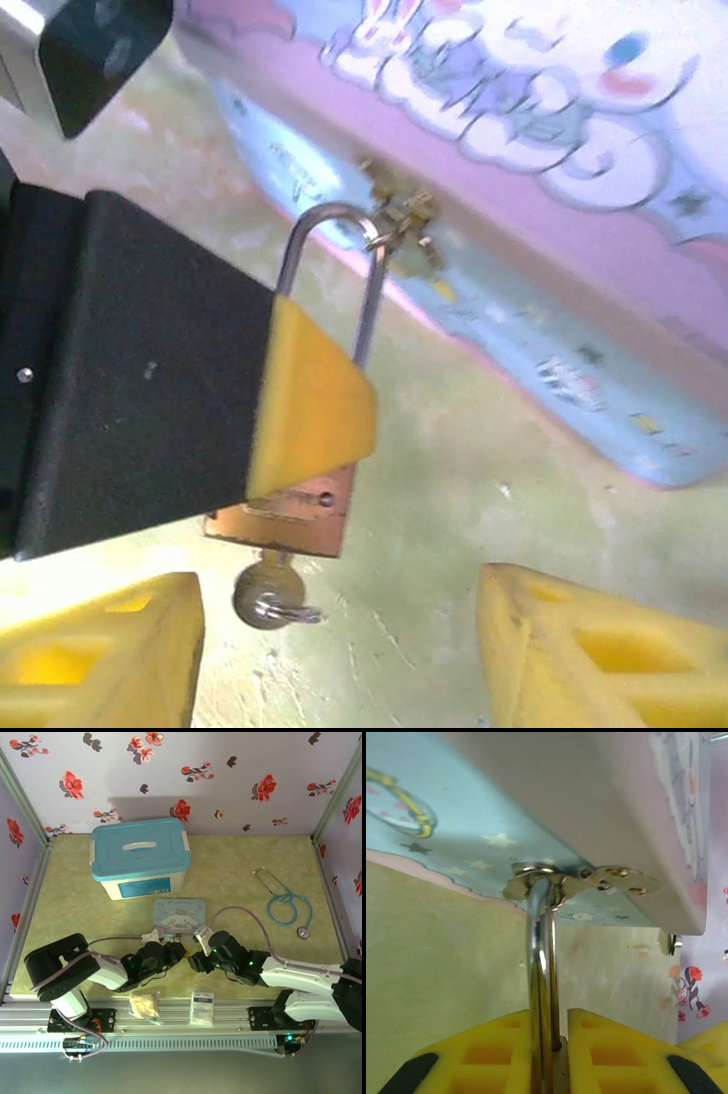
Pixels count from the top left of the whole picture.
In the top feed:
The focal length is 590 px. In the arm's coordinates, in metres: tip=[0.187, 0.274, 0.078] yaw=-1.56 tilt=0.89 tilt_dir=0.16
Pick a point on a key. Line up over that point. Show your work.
Key: pixel (268, 595)
Spot straight below the gripper: (388, 615)
Offset right in the image ≈ -0.023 m
Offset up in the image ≈ 0.003 m
Image right, in the arm's axes = (cos(yaw), sin(yaw)) = (cos(-1.56), sin(-1.56)) = (0.011, -1.000)
Image up, in the arm's axes = (-sin(yaw), cos(yaw)) = (1.000, 0.011)
Move = offset right · image right + offset up · image up = -0.023 · (0.011, -1.000) + 0.003 · (1.000, 0.011) = (0.003, 0.023) m
Goal = tip + move = (0.187, 0.274) + (0.003, 0.023) = (0.190, 0.297) m
Distance to move = √(0.003² + 0.023²) = 0.023 m
Lined up before the move (within 0.02 m)? 0.023 ≥ 0.02, so no
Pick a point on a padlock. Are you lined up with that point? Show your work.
Padlock: pixel (287, 523)
Spot straight below the gripper: (388, 615)
Offset right in the image ≈ -0.015 m
Offset up in the image ≈ 0.016 m
Image right, in the arm's axes = (cos(yaw), sin(yaw)) = (cos(-1.56), sin(-1.56)) = (0.011, -1.000)
Image up, in the arm's axes = (-sin(yaw), cos(yaw)) = (1.000, 0.011)
Move = offset right · image right + offset up · image up = -0.015 · (0.011, -1.000) + 0.016 · (1.000, 0.011) = (0.016, 0.015) m
Goal = tip + move = (0.187, 0.274) + (0.016, 0.015) = (0.203, 0.289) m
Distance to move = √(0.016² + 0.015²) = 0.022 m
Lined up (within 0.02 m)? 0.022 ≥ 0.02, so no
